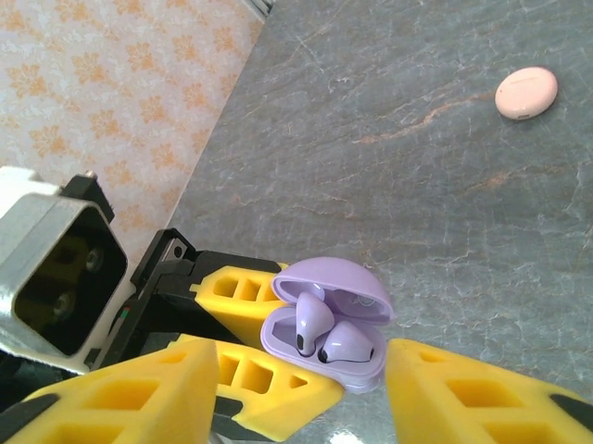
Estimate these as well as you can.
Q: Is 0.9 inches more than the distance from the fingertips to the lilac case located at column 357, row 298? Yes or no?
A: No.
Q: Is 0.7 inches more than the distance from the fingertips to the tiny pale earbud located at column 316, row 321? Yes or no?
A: No.
